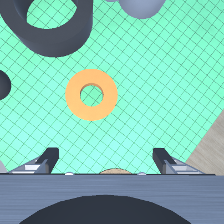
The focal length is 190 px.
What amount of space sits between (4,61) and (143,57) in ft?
0.655

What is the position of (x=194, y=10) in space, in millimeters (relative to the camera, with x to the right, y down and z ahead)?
(126, -156, 293)

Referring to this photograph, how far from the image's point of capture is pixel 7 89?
232mm

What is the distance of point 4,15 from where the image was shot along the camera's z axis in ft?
0.700

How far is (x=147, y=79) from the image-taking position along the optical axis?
281 millimetres

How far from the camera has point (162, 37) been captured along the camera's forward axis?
0.937 ft

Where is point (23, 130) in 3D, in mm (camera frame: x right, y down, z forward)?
(-124, 26, 257)

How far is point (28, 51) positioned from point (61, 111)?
0.316 feet

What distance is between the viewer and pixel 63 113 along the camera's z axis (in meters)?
0.264

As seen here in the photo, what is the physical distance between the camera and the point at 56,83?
26.5 centimetres

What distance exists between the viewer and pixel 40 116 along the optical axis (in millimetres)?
260

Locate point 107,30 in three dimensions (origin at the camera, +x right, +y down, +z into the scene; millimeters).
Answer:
(-6, -121, 276)

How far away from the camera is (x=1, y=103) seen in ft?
0.835

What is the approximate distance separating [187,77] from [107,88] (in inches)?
5.01

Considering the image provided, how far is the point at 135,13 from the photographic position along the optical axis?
0.271m
